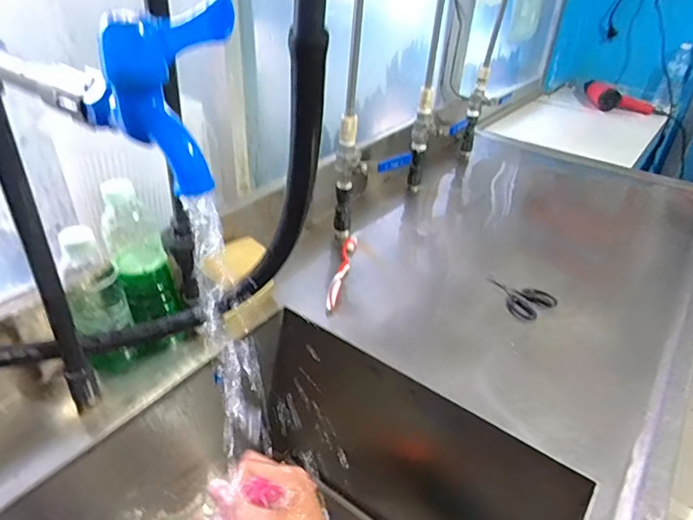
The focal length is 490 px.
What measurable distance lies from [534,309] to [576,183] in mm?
618

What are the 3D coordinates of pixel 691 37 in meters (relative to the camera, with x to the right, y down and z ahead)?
(1.127, -0.724, 1.626)

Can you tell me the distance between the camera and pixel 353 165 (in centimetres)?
75.4

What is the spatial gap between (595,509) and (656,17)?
1816 mm

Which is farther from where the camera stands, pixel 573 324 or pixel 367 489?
pixel 367 489

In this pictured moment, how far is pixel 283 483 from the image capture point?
1.250ft

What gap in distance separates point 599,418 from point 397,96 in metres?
1.029

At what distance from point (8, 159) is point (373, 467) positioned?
67.4 cm

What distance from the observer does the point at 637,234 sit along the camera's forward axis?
903 mm

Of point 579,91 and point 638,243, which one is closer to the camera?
point 638,243

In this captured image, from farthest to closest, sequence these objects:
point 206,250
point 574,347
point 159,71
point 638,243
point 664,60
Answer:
point 664,60 > point 638,243 > point 574,347 > point 206,250 > point 159,71

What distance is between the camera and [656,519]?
45.0 cm

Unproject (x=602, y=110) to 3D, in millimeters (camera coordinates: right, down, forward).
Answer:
(877, -511, 1699)

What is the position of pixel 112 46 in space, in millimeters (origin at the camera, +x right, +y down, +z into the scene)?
(-107, -98, 226)

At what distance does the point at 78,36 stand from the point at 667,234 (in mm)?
980

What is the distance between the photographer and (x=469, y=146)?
3.767ft

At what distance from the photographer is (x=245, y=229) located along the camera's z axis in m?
0.751

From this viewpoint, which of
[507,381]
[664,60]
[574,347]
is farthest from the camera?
[664,60]

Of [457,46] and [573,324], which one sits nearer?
[573,324]

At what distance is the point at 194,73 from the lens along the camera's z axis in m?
0.725

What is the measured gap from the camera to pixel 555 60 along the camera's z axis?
5.980ft

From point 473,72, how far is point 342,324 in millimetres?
964

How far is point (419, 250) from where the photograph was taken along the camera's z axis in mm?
908
